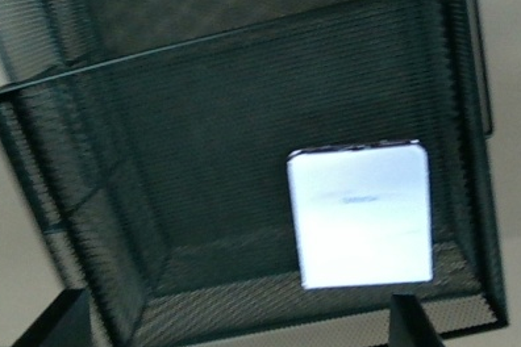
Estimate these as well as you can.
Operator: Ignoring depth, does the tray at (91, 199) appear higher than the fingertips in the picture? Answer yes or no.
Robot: Yes.
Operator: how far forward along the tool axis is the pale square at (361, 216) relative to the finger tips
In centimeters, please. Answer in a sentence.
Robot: Only counting the approach direction, the pale square at (361, 216) is forward of the fingertip plane by 11.7 cm.
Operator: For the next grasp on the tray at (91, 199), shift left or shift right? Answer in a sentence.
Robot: For alignment with the tray at (91, 199), the direction of travel is left.
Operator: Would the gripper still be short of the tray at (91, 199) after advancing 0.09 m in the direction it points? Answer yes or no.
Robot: yes
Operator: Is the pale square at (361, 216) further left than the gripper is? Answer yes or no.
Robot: no
